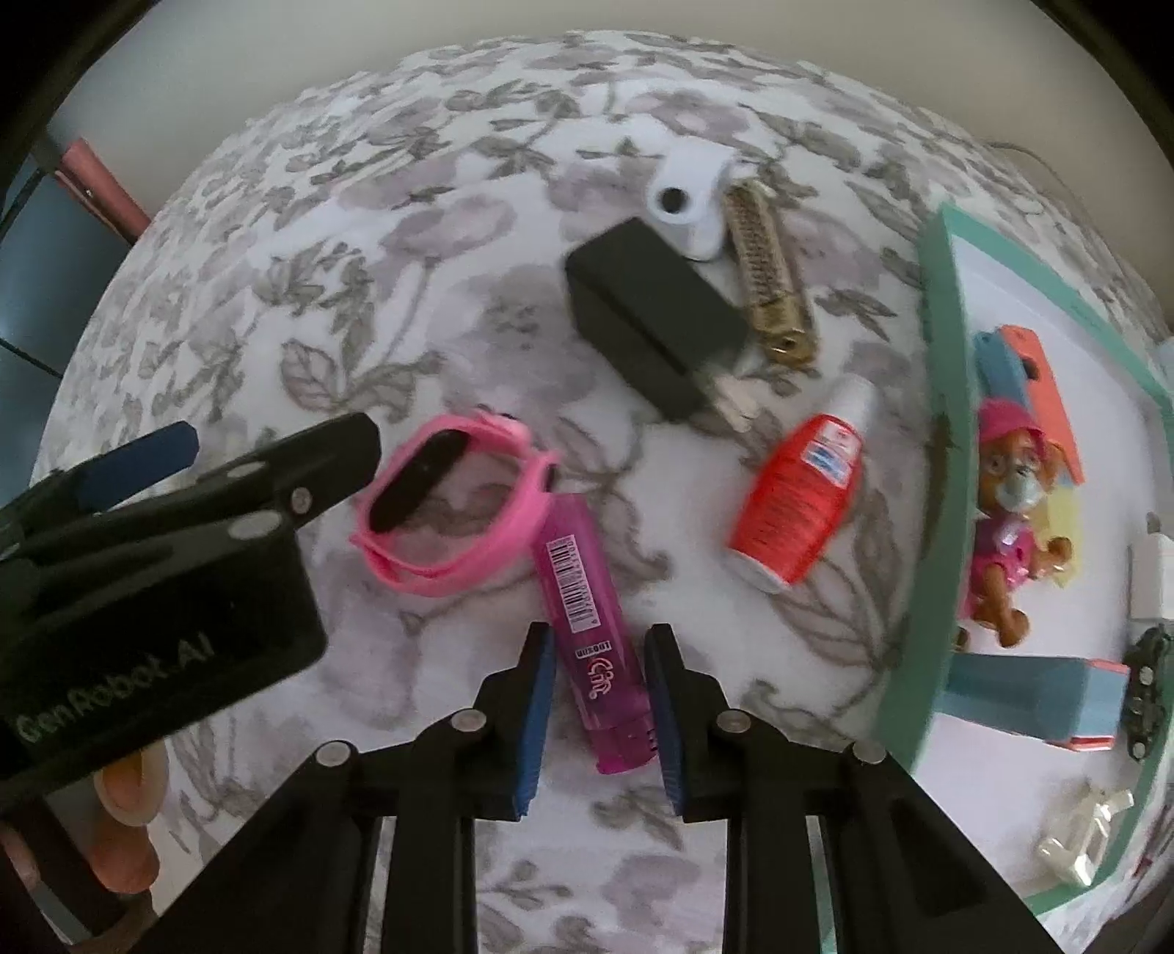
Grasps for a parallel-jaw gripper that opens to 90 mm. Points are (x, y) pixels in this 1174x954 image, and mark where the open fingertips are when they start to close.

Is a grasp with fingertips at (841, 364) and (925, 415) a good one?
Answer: No

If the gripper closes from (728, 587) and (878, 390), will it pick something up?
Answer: Yes

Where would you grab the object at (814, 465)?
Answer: [[750, 604], [845, 365]]

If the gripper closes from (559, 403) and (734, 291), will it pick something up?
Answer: Yes

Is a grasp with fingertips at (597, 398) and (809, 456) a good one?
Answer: No

